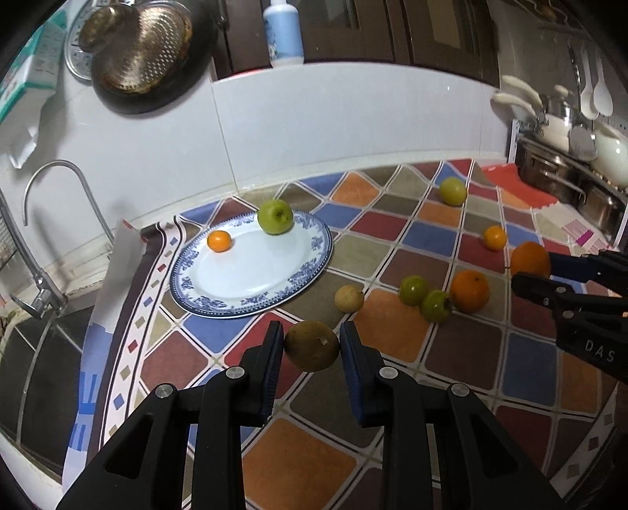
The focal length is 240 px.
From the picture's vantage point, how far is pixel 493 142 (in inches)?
17.54

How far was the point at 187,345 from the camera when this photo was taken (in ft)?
0.698

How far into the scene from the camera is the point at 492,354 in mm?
157

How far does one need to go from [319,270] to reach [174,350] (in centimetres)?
17.6

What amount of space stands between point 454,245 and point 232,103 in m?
0.394

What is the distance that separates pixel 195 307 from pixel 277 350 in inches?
6.96

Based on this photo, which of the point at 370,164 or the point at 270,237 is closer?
the point at 270,237

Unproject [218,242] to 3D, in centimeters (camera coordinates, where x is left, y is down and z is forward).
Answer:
(12.8, -3.4, 31.6)

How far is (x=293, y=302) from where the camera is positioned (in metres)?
0.242

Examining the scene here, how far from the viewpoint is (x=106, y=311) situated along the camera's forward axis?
0.827ft

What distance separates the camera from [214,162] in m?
0.361

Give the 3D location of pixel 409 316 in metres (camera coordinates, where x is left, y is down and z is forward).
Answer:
(-0.092, 0.047, 0.208)

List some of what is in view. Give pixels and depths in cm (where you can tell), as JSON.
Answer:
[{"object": "bottle", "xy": [283, 35]}, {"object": "tap", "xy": [24, 208]}, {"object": "white tiled wall", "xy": [314, 130], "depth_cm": 37.0}, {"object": "brownish-green fruit", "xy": [311, 346], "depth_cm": 10.5}, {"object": "green apple", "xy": [275, 217], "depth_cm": 31.7}, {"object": "pale yellow fruit", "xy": [349, 297], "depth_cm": 21.0}]

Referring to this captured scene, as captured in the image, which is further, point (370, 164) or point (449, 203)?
point (370, 164)

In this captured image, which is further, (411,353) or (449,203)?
(449,203)

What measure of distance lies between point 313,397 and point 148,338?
0.199m

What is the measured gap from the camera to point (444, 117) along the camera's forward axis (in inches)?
15.39

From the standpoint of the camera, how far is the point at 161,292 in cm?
28.3
